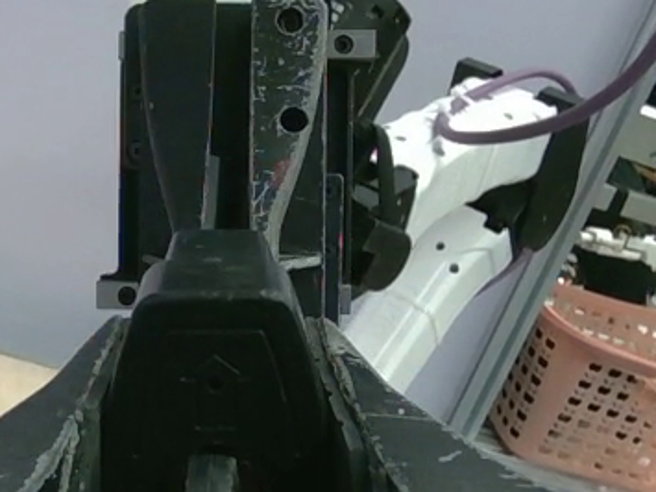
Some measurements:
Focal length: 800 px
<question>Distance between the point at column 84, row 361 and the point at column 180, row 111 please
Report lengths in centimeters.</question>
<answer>11.1 centimeters</answer>
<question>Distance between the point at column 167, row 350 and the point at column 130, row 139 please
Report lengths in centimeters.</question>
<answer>14.9 centimeters</answer>
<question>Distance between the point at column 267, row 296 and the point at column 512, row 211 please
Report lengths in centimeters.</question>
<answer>48.7 centimeters</answer>
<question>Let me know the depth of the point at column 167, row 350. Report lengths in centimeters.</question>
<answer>9.9 centimeters</answer>
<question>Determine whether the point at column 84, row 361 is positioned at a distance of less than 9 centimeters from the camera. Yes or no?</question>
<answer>no</answer>
